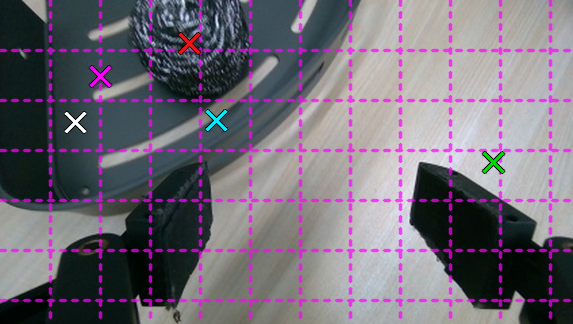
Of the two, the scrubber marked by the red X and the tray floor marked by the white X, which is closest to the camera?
The scrubber.
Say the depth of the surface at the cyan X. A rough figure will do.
17 cm.
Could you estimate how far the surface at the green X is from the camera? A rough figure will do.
17 cm.
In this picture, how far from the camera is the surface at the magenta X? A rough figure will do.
17 cm.
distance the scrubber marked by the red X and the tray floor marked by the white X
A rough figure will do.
9 cm.
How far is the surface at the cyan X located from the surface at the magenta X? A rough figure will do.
7 cm.
